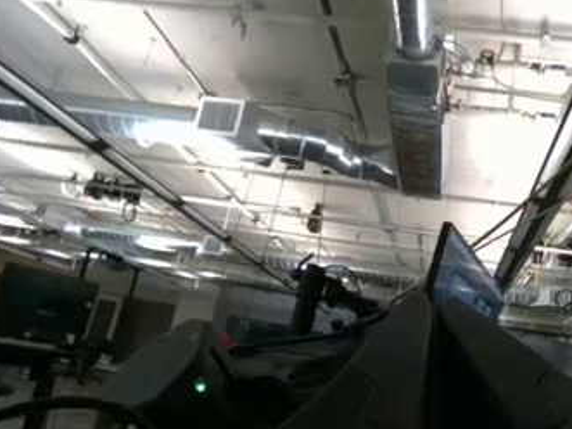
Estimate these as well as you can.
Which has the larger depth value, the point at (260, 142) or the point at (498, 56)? point at (260, 142)
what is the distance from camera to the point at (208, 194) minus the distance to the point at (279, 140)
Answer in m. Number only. 1.75
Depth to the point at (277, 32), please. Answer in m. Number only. 2.87
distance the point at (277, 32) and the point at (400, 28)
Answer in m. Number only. 0.86
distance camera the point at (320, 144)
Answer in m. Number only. 3.22
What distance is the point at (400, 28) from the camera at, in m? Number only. 2.19
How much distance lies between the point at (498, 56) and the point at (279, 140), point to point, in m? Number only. 1.30
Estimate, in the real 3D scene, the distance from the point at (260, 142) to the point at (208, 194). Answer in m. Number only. 1.81
